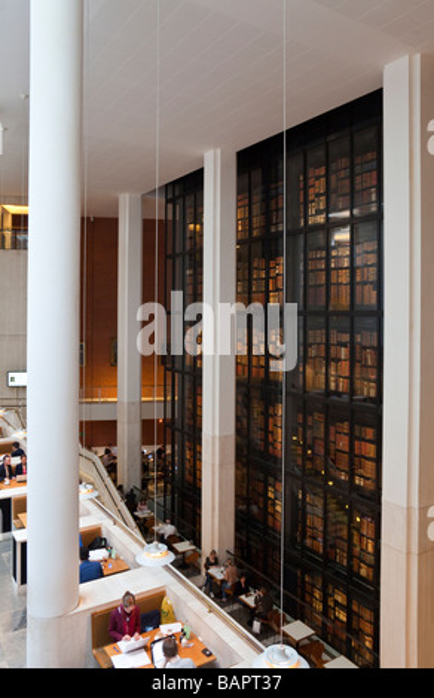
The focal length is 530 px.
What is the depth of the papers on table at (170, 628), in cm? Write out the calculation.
Edge pixels: (159, 631), (182, 626)
Real size ≈ 24.2 cm
Apparent size = √((182 - 159)² + (631 - 626)²) = 24 px
Depth = focal length · real size / apparent size = 530 · 24.2 / 24 = 534.4 cm
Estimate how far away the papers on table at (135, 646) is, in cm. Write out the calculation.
Edge pixels: (118, 647), (149, 639)
Real size ≈ 31.6 cm
Apparent size = √((149 - 118)² + (647 - 639)²) = 32 px
Depth = focal length · real size / apparent size = 530 · 31.6 / 32 = 523.4 cm
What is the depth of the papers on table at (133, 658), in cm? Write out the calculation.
Edge pixels: (111, 663), (149, 657)
Real size ≈ 36.6 cm
Apparent size = √((149 - 111)² + (663 - 657)²) = 38 px
Depth = focal length · real size / apparent size = 530 · 36.6 / 38 = 510.5 cm
